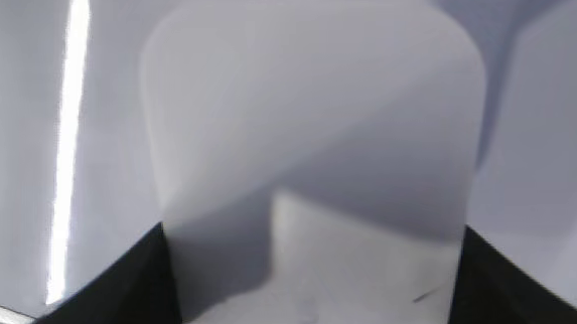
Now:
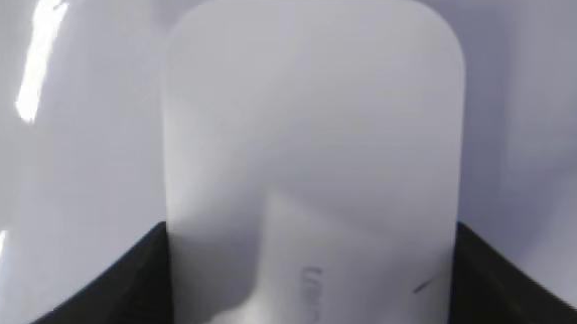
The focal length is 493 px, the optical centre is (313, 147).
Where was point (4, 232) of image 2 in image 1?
out of view
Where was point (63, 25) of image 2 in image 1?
out of view
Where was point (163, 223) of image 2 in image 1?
on the gripper
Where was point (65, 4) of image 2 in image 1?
out of view
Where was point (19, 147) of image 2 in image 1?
out of view
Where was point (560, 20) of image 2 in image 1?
out of view
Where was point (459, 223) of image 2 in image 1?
on the gripper
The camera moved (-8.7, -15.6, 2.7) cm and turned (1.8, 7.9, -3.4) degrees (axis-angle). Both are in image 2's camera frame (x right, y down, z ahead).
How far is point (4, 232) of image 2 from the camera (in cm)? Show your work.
In image 1: out of view, so can't triangulate
Estimated depth: about 14.5 cm
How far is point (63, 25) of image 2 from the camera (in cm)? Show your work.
In image 1: out of view, so can't triangulate
Estimated depth: about 12.5 cm
